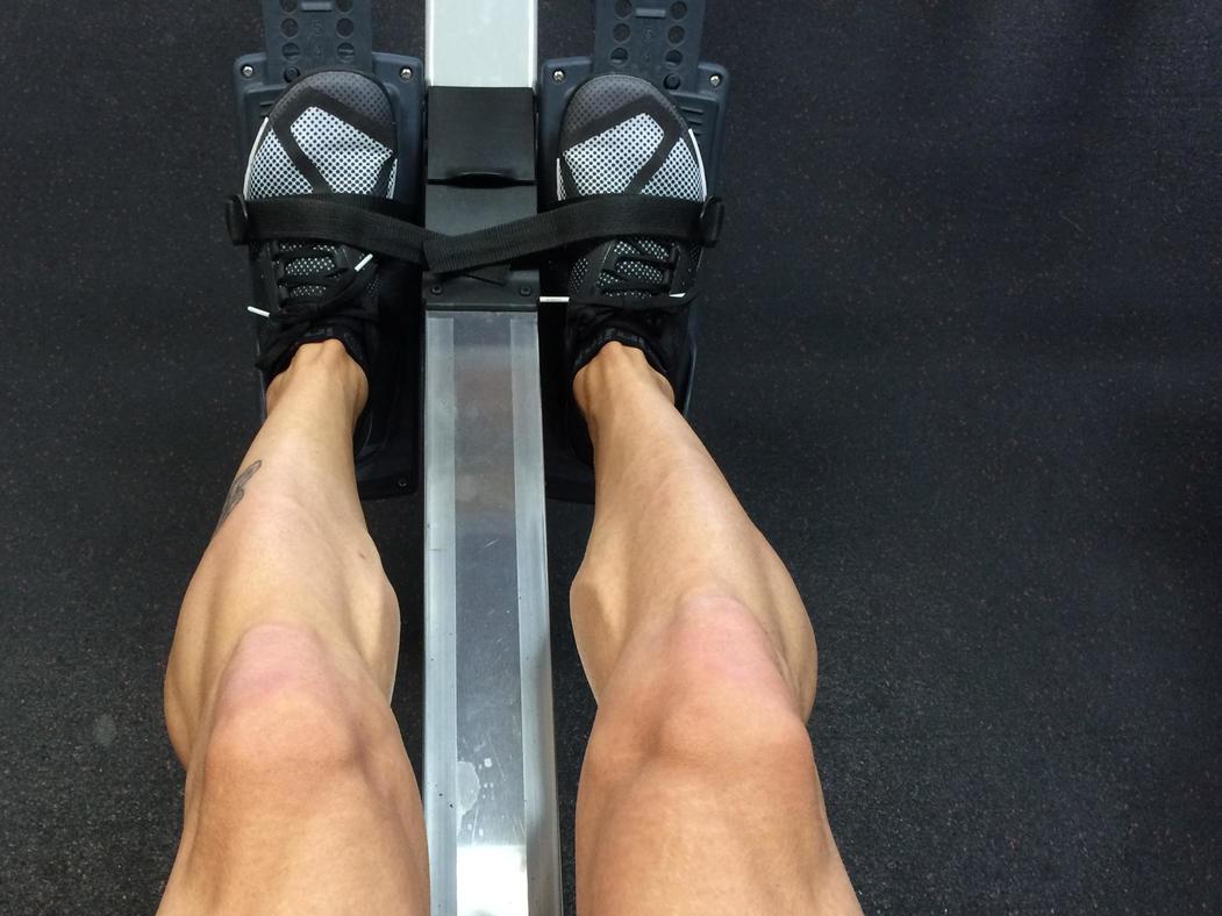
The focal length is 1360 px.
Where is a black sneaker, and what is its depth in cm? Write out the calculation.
Position in the image: (631, 263)
Opposite edges: (592, 460), (628, 78)
Span in pixels = √((628 − 592)² + (460 − 78)²) = 384 px
Physical span ≈ 24.5 cm
Depth = focal length × physical span / span in pixels = 1360 × 24.5 / 384 = 86.8 cm
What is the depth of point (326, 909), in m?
0.552
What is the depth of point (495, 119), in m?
0.879
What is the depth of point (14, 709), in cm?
90.6
